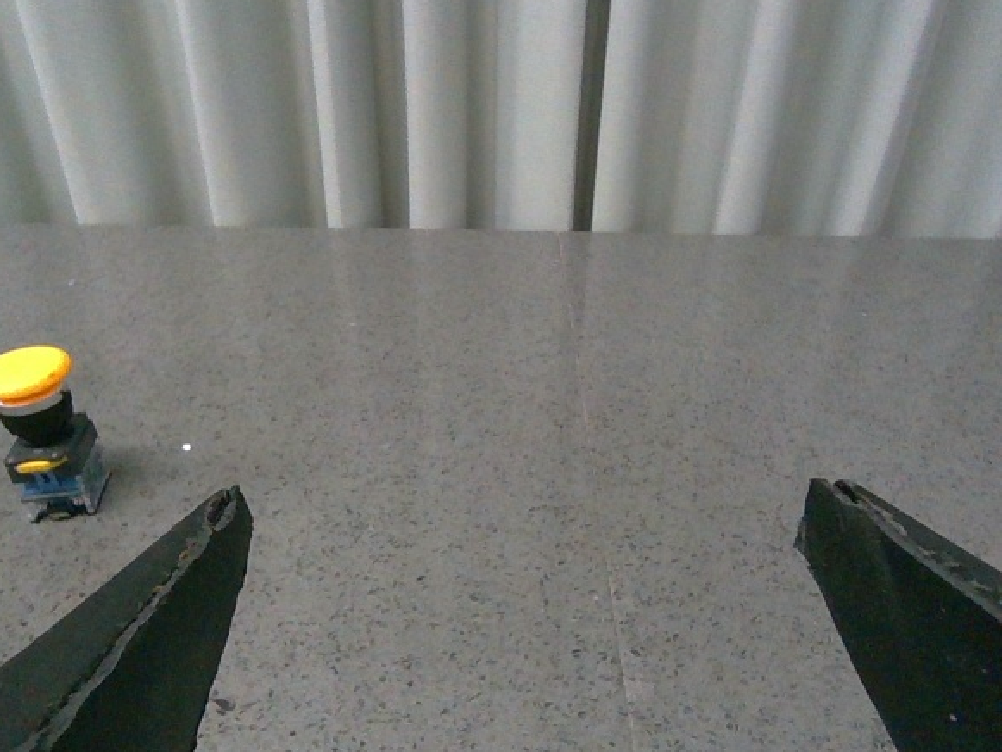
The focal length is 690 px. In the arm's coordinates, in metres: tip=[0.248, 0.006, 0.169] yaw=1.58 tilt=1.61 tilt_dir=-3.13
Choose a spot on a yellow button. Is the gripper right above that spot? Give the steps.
Yellow button: at (38, 430)
Going straight down, the gripper lands: below the image
Error right in the image: about -0.194 m
Error up in the image: about 0.172 m
Image right, in the arm's axes = (cos(yaw), sin(yaw)) = (cos(1.58), sin(1.58)) = (-0.009, 1.000)
Image up, in the arm's axes = (-sin(yaw), cos(yaw)) = (-1.000, -0.009)
Move = error right * image right + error up * image up = -0.194 * (-0.009, 1.000) + 0.172 * (-1.000, -0.009) = (-0.170, -0.196) m
Target = tip + move = (0.248, 0.006) + (-0.170, -0.196) = (0.078, -0.190) m
Length of the move = sqrt((-0.170)^2 + (-0.196)^2) = 0.259 m
Lined up (within 0.02 m)? 0.259 >= 0.02, so no
